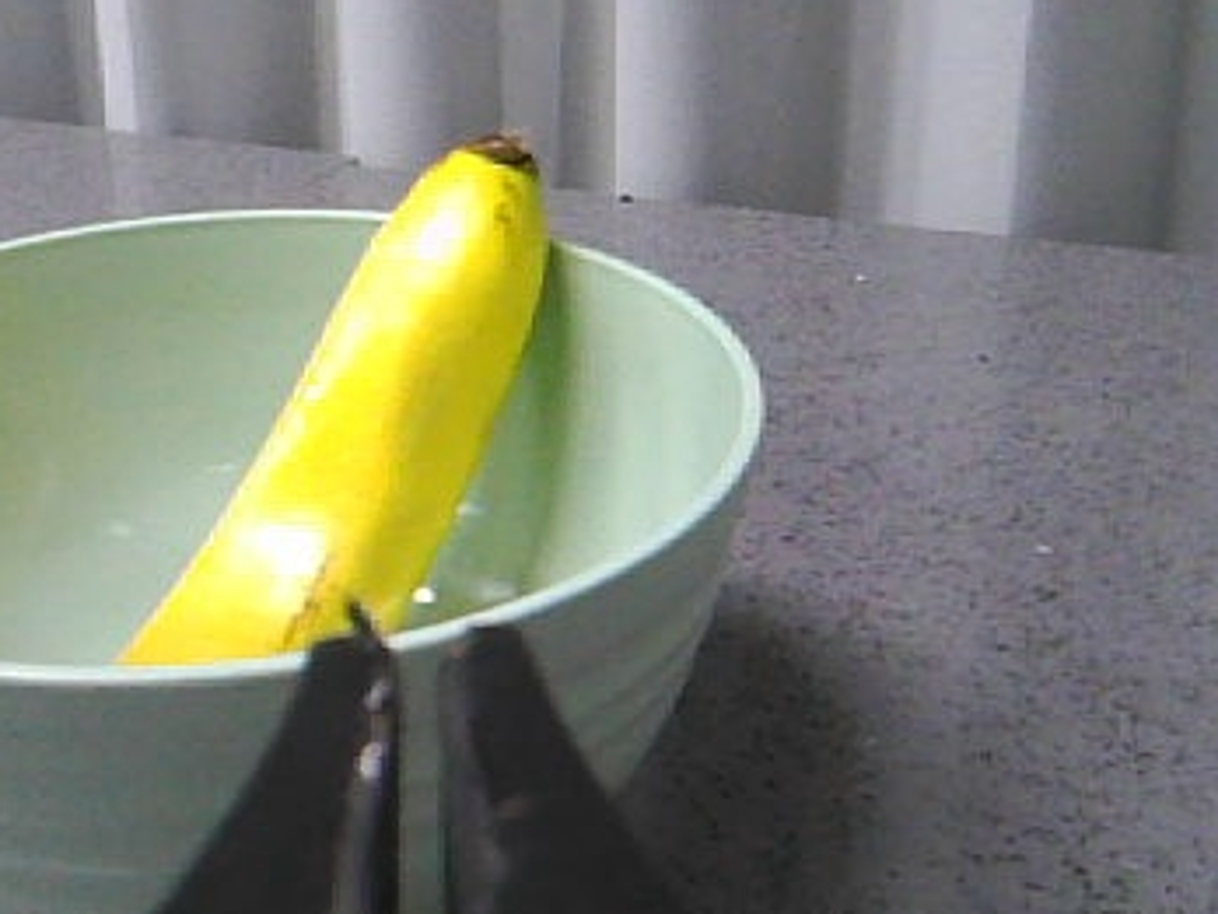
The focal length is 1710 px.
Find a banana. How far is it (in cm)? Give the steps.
Location: (330, 530)
Opposite edges: (296, 385), (464, 487)
Size in pixels = √((464 − 296)² + (487 − 385)²) = 197 px
Physical size ≈ 4.0 cm
Distance = focal length × physical size ÷ size in pixels = 1710 × 4.0 ÷ 197 = 34.7 cm
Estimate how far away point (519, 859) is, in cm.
8.4
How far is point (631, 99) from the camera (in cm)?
72.9
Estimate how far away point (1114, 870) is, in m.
0.324
